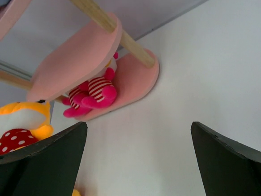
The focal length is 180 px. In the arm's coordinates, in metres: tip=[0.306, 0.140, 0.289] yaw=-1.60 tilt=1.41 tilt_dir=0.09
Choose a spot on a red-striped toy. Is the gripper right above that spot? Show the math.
Red-striped toy: at (94, 93)
Spot straight below the gripper: (219, 165)
Gap right in the picture ≈ -0.298 m
Gap up in the picture ≈ 0.221 m
Picture right, in the arm's axes = (cos(yaw), sin(yaw)) = (cos(-1.60), sin(-1.60)) = (-0.029, -1.000)
Picture up, in the arm's axes = (-sin(yaw), cos(yaw)) = (1.000, -0.029)
Move = gap right * picture right + gap up * picture up = -0.298 * (-0.029, -1.000) + 0.221 * (1.000, -0.029) = (0.230, 0.292) m
New position = tip + move = (0.306, 0.140) + (0.230, 0.292) = (0.536, 0.432) m
Length of the move = sqrt(0.230^2 + 0.292^2) = 0.372 m
Lined up (within 0.02 m)? 0.372 >= 0.02, so no
